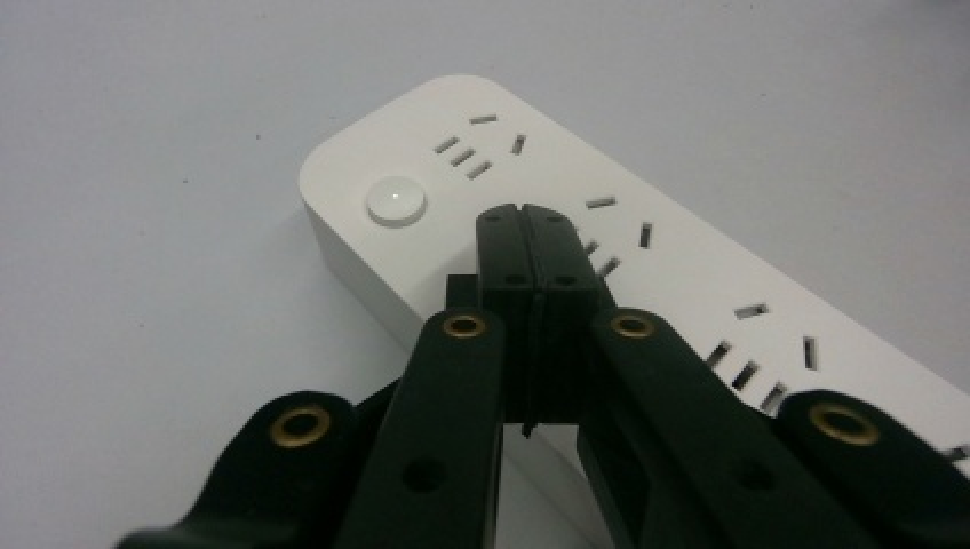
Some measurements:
<question>Judging by the image, how wide do you think the small round button is, in inches? Format: JSON</question>
<answer>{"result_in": 0.6}</answer>
